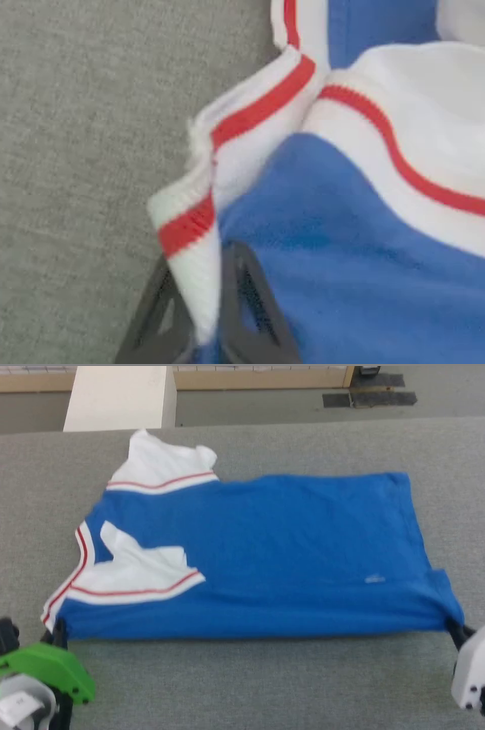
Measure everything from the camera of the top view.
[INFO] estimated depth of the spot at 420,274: 14.4 cm
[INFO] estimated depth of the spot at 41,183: 15.2 cm
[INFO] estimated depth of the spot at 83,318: 13.8 cm
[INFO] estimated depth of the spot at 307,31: 19.5 cm
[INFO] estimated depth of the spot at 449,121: 16.8 cm
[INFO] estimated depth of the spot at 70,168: 15.6 cm
